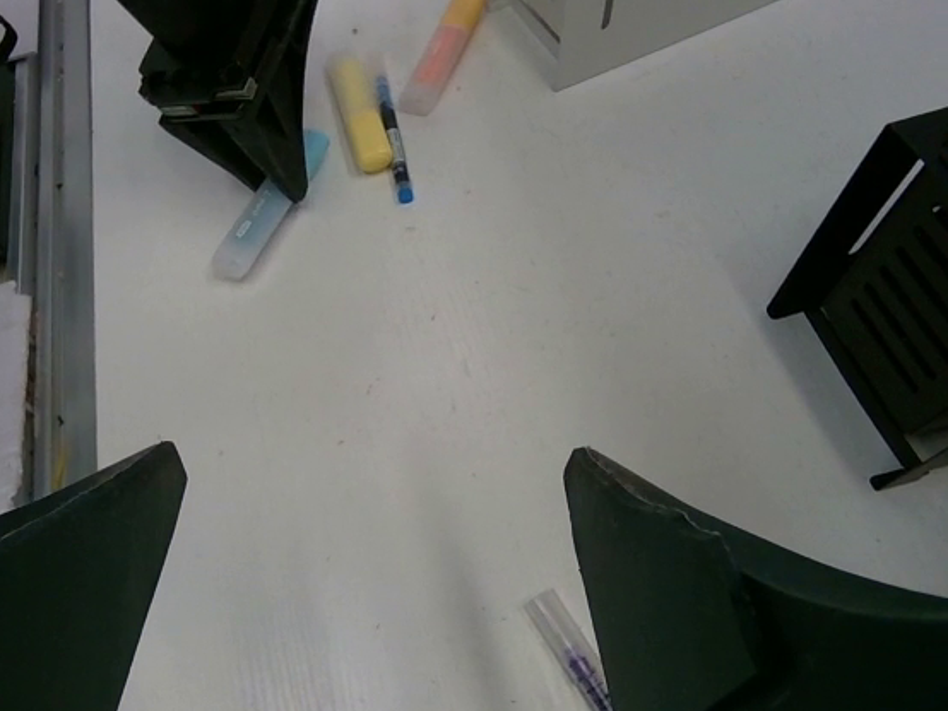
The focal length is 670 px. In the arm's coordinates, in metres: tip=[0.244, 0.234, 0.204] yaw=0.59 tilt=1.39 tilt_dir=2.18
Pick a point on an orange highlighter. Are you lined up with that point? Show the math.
Orange highlighter: at (444, 47)
Going straight down, the gripper lands at: (423, 617)
Offset right in the picture ≈ 0.019 m
Offset up in the picture ≈ 0.377 m
Picture right, in the arm's axes = (cos(yaw), sin(yaw)) = (cos(0.59), sin(0.59)) = (0.831, 0.556)
Picture up, in the arm's axes = (-sin(yaw), cos(yaw)) = (-0.556, 0.831)
Move = offset right · picture right + offset up · picture up = 0.019 · (0.831, 0.556) + 0.377 · (-0.556, 0.831) = (-0.194, 0.324) m
Goal = tip + move = (0.244, 0.234) + (-0.194, 0.324) = (0.050, 0.558) m
Length of the move = √((-0.194)² + 0.324²) = 0.378 m
Lined up (within 0.02 m)? 0.378 ≥ 0.02, so no
